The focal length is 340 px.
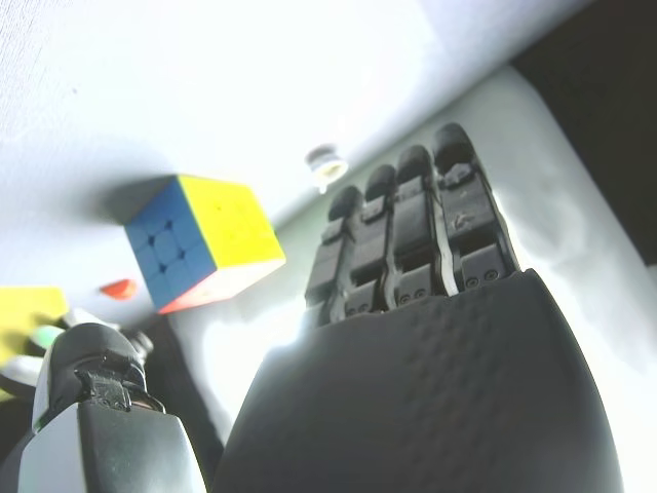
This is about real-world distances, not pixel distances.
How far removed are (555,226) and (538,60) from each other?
0.189 m

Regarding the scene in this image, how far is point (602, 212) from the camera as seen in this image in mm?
358

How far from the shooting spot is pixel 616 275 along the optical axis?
35.1cm

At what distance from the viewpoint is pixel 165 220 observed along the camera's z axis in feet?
0.952

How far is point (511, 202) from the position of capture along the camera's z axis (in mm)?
385

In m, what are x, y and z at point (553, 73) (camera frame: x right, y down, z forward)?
(0.227, -0.211, 0.375)

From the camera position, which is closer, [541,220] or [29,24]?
[29,24]

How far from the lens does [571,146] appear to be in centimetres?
37.3

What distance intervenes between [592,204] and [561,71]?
15.4 centimetres

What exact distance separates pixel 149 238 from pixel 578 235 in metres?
0.427

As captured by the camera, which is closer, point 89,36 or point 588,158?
point 89,36

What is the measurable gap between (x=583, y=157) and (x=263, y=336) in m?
0.529

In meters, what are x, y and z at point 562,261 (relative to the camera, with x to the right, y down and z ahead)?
(0.227, -0.001, 0.364)

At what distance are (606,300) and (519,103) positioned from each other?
0.235 m

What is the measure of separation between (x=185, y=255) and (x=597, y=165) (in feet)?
1.402

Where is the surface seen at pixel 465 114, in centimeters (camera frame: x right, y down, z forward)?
(13.5, -17.5, 40.1)

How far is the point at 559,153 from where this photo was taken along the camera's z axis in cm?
37.2

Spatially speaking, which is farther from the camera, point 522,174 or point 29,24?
point 522,174

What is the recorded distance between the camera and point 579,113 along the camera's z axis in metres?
0.371

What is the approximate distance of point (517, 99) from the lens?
1.249 feet

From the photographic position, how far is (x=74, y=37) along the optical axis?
0.493ft
